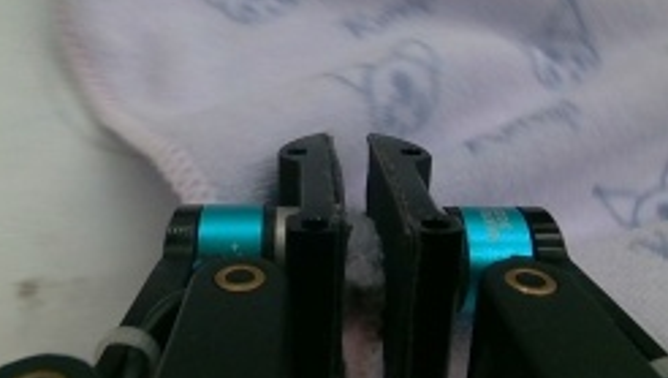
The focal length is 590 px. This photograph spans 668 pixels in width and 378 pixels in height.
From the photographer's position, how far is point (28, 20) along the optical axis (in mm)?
145

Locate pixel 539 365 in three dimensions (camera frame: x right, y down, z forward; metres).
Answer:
(0.020, 0.018, 0.062)

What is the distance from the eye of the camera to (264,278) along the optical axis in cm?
7.2

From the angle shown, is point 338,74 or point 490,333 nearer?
point 490,333

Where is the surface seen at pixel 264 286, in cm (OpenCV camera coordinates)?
(-0.8, 1.2, 7.0)

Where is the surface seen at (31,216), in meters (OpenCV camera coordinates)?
(-0.064, 0.006, 0.121)

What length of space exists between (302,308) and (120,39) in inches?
3.40

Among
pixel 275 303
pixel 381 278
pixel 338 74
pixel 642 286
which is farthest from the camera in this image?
pixel 338 74

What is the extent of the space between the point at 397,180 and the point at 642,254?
0.197ft

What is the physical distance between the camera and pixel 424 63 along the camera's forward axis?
142 millimetres

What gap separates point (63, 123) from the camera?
5.16 inches

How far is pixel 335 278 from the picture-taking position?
0.267 feet

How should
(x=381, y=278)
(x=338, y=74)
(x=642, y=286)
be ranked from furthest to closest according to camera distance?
(x=338, y=74)
(x=642, y=286)
(x=381, y=278)

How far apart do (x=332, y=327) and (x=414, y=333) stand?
11 millimetres

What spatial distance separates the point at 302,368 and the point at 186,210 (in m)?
0.028

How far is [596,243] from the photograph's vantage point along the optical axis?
12.1 cm

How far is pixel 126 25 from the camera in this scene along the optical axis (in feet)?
0.448

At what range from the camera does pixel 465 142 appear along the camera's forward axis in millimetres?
131

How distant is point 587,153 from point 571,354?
3.12 inches

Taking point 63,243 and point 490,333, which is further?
point 63,243

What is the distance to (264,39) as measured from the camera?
0.472ft

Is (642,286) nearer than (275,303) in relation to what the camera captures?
No
